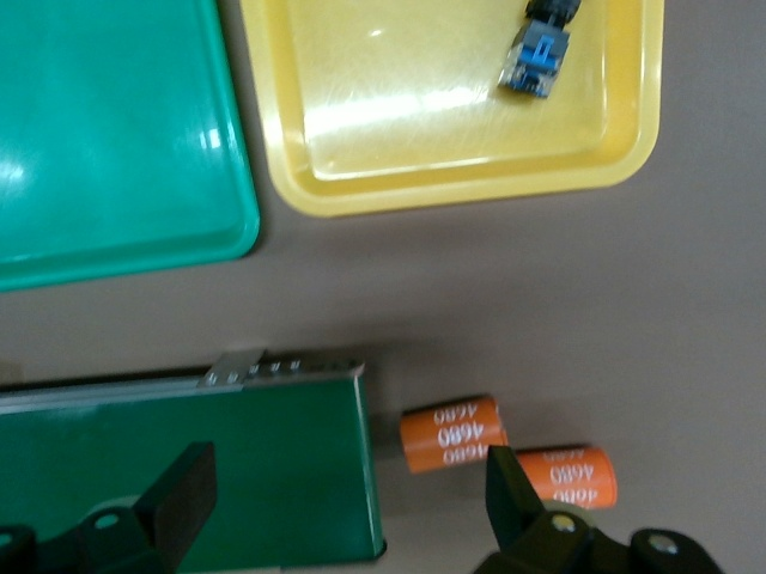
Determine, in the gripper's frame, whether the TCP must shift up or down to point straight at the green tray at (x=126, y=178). Up.
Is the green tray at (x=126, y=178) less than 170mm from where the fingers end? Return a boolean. False
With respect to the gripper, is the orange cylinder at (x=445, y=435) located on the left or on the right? Right.
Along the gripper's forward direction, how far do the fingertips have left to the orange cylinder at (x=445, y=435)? 184mm.
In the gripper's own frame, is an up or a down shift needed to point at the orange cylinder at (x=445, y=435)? Down.
